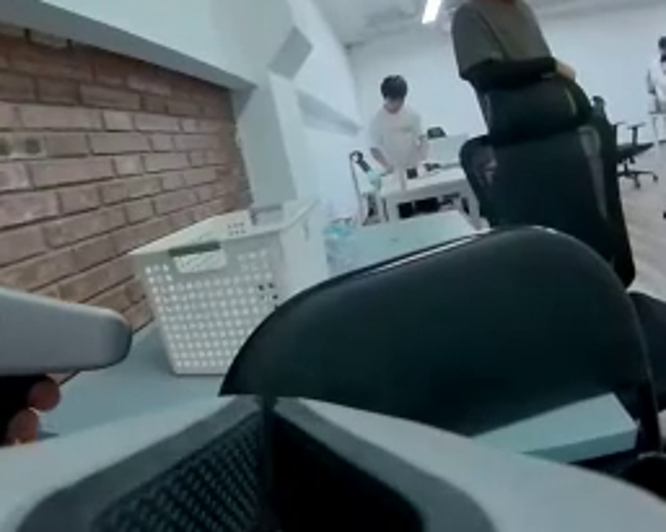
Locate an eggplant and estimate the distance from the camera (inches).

can't see any eggplant

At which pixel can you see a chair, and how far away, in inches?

column 472, row 312, 14.0 inches

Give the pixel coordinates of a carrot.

not in frame

